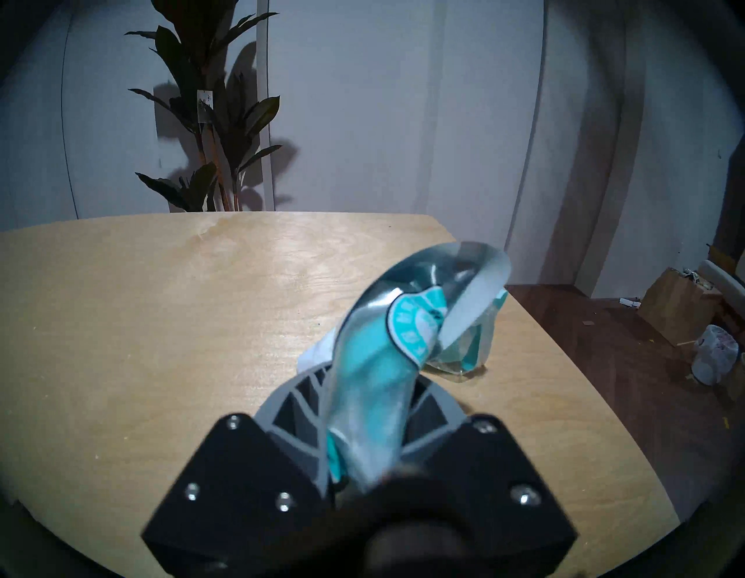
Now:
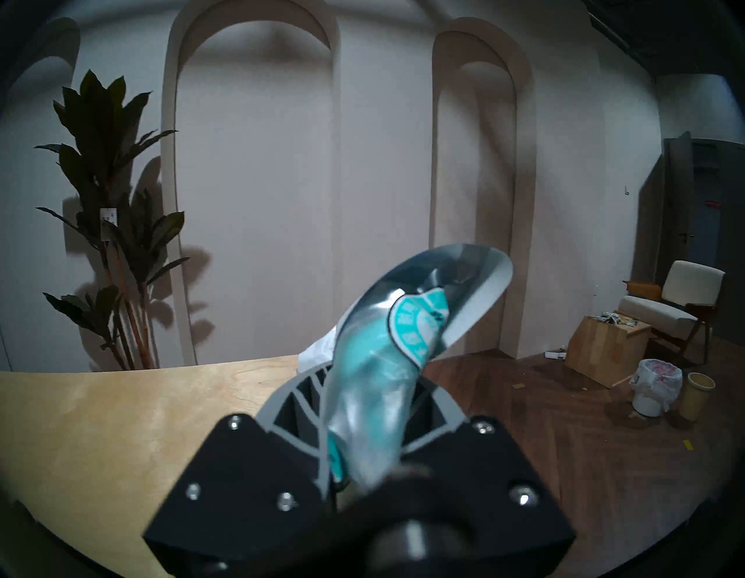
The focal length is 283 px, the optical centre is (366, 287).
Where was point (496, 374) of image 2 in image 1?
[567, 308]
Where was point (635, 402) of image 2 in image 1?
[694, 365]
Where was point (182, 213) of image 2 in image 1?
[277, 99]
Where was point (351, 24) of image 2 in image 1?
out of view
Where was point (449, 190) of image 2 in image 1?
[553, 103]
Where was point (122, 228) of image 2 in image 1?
[217, 111]
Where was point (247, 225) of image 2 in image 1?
[336, 118]
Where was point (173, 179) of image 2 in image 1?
[265, 66]
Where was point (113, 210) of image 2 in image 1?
[209, 92]
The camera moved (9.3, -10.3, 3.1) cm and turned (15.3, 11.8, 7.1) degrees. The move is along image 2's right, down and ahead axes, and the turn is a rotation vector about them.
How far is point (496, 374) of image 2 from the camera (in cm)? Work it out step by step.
Same point in image 1: (567, 308)
Lens distortion: too large to triangulate
Estimated depth ≈ 176.5 cm
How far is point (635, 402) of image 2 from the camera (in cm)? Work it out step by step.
Same point in image 1: (694, 365)
Lens distortion: too large to triangulate
Estimated depth ≈ 128.6 cm
